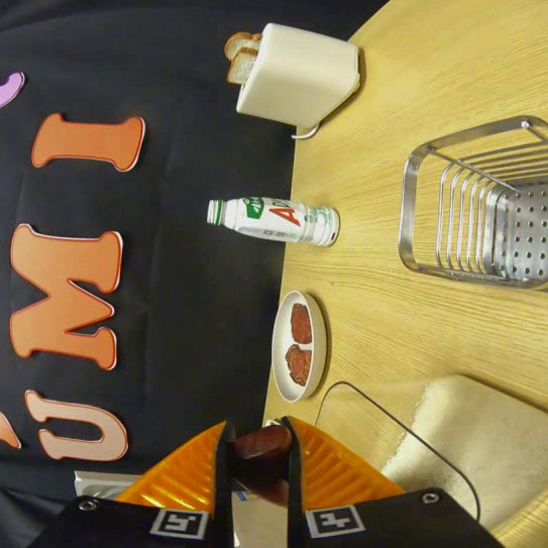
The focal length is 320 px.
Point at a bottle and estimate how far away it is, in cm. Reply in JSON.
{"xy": [265, 218], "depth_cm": 41.1}
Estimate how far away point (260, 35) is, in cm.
33.2
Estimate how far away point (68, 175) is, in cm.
67.4
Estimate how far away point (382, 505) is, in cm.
6.9
